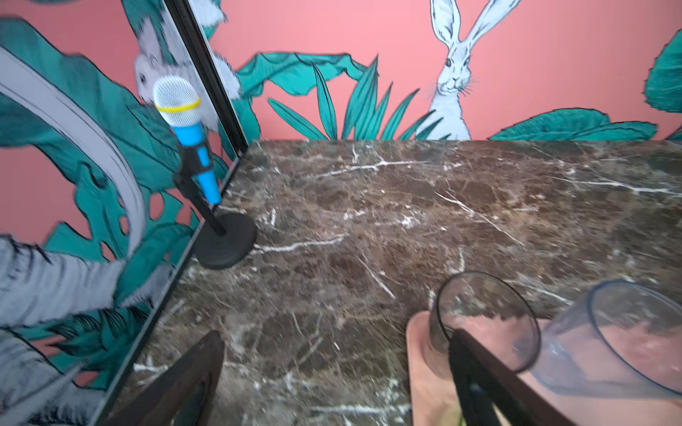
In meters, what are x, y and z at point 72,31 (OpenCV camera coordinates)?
(-0.338, -0.211, 0.309)

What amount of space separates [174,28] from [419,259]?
61.9cm

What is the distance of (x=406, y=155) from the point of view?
0.571 meters

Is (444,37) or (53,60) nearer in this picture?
(53,60)

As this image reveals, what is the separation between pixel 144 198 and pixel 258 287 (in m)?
0.243

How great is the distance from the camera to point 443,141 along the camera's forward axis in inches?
23.26

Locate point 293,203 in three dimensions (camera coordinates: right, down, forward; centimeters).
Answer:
(-8.6, -0.4, 50.9)

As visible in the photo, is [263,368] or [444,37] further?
[444,37]

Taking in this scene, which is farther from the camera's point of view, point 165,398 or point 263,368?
point 263,368

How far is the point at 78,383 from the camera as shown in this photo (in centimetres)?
32.8

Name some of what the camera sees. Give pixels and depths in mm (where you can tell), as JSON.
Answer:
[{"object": "microphone", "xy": [190, 142], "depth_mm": 332}, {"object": "lilac-blue glass", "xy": [620, 332]}]

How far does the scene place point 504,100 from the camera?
528 mm

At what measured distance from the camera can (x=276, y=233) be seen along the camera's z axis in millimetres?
466

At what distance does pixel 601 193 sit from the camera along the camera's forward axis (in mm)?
453

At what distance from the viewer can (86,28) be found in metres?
0.326

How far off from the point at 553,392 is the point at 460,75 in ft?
1.687

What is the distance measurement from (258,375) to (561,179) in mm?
640

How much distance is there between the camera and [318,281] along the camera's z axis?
0.398 metres
